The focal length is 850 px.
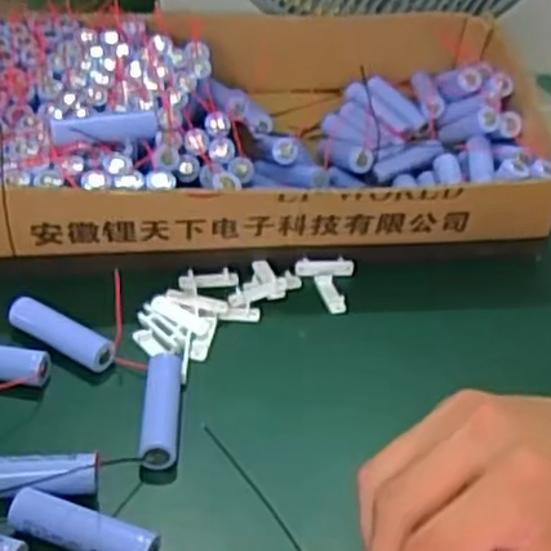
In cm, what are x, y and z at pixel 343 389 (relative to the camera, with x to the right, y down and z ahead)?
(3.9, 6.4, 48.7)

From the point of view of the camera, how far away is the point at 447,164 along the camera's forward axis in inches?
23.61

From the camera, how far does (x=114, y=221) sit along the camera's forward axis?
50.0cm

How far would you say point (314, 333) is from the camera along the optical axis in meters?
0.505

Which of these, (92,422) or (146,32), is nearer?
(92,422)

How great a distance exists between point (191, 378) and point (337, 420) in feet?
0.273

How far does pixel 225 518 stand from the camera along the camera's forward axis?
1.312ft

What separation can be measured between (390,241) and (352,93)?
0.169 m

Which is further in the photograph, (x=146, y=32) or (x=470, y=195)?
(x=146, y=32)

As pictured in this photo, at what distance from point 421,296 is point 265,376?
12.6 centimetres

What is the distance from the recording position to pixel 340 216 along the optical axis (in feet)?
1.718

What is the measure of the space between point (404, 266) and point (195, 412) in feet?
0.612

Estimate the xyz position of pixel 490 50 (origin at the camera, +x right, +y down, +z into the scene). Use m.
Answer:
(0.167, -0.173, 0.650)

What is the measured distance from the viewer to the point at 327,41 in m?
0.660

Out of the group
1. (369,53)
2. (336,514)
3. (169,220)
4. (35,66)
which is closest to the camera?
(336,514)

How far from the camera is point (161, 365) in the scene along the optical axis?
1.488 ft

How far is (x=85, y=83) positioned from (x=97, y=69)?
0.056 feet

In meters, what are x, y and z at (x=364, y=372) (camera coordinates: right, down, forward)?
(0.052, 0.056, 0.498)

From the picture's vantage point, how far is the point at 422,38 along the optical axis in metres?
0.667

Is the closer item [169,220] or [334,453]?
[334,453]

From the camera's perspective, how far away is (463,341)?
0.523 m

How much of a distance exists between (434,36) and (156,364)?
370 mm

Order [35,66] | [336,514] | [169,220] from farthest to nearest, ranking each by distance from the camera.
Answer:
1. [35,66]
2. [169,220]
3. [336,514]
